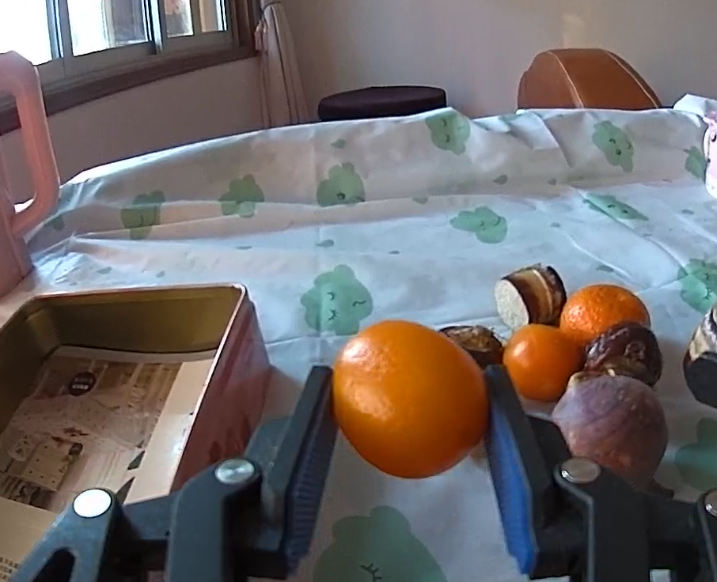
Not the pixel distance, the real one: how far is the desk at (580, 224) from the spot at pixel (39, 28)?
(a) 90 cm (b) 155 cm

b

Say the depth of the spot at pixel (39, 28).
(a) 68 cm (b) 266 cm (c) 107 cm (d) 169 cm

c

Camera-to-spot at pixel (386, 508) range?
(a) 11 cm (b) 7 cm (c) 17 cm (d) 27 cm

c

